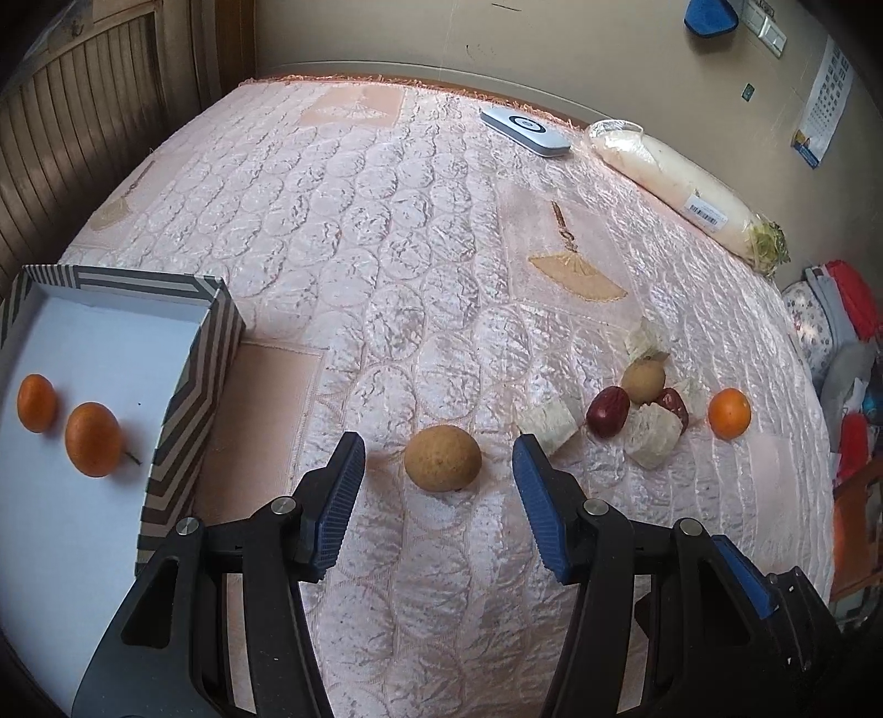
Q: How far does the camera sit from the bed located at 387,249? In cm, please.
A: Approximately 18.5cm.
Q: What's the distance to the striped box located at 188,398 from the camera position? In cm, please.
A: The depth is 9.9cm.
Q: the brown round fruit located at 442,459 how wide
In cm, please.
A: It's about 2.9cm across.
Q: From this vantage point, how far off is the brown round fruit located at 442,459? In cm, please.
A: That's 11.4cm.
